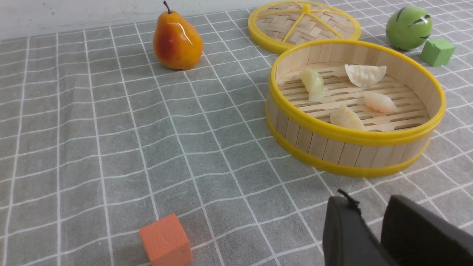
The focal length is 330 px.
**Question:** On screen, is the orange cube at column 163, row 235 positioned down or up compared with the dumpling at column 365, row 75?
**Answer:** Down.

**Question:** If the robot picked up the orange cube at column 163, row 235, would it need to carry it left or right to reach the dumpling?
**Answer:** Right.

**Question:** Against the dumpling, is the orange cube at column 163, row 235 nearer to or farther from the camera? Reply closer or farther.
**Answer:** Closer.

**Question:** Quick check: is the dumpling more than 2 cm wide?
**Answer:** Yes.

